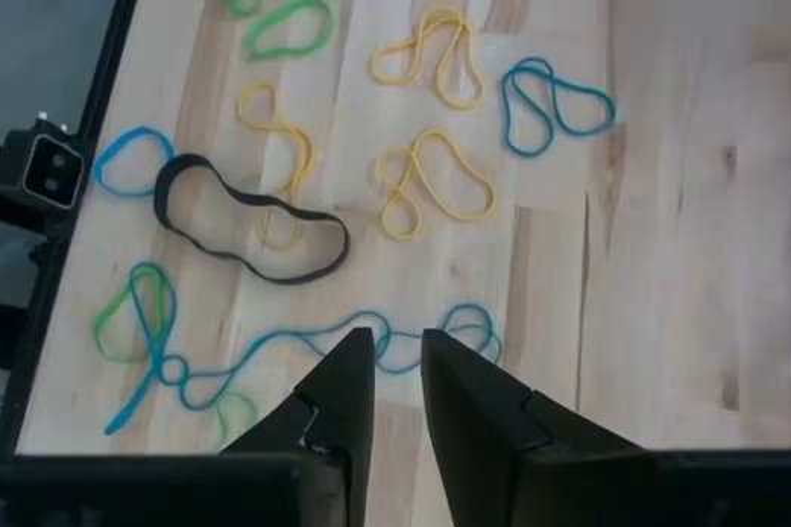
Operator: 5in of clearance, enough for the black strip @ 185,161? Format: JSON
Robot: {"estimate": true}
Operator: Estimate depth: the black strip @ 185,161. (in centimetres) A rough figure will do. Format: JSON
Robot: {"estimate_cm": 37}
